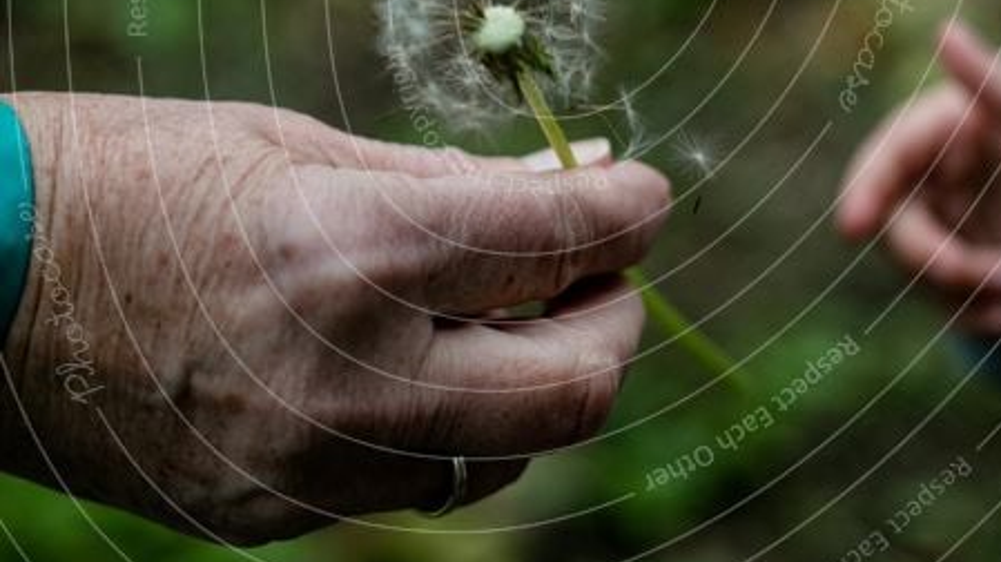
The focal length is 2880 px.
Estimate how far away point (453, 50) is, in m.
0.62
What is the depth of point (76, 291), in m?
0.61
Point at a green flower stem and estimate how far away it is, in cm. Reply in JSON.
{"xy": [634, 275], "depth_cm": 64.2}
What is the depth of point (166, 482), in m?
0.62
